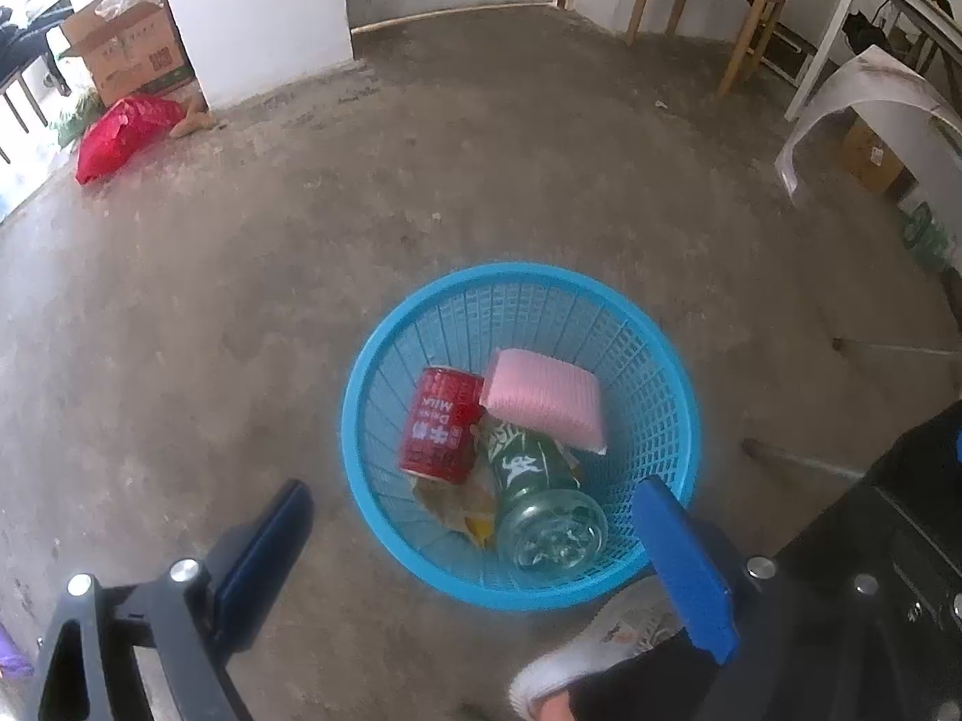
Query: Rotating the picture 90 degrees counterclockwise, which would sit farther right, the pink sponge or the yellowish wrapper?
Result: The yellowish wrapper.
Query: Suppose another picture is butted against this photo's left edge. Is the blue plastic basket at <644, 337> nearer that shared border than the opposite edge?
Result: No.
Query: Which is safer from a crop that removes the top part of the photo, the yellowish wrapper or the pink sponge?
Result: The yellowish wrapper.
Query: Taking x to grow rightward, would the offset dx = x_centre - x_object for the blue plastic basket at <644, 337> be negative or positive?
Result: Negative.
